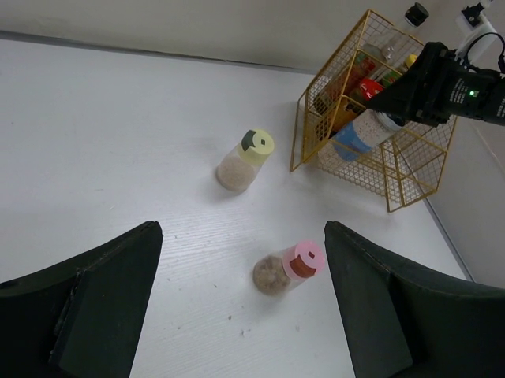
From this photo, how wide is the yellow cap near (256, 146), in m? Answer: 0.044 m
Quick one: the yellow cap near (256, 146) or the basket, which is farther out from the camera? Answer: The basket
